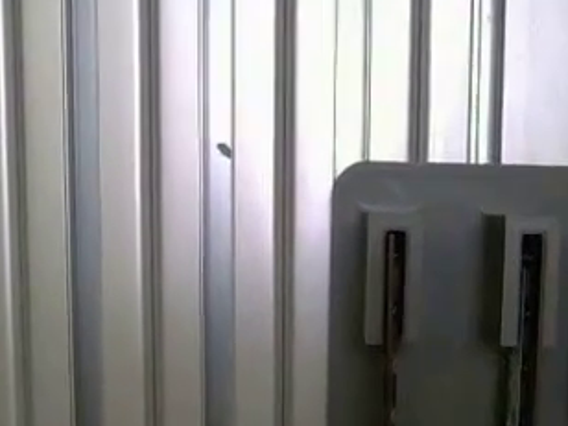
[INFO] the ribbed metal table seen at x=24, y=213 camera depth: 22.5 centimetres
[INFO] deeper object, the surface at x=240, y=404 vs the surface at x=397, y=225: the surface at x=240, y=404
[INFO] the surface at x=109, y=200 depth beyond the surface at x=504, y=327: 3.3 centimetres
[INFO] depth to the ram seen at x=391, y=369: 20.7 centimetres
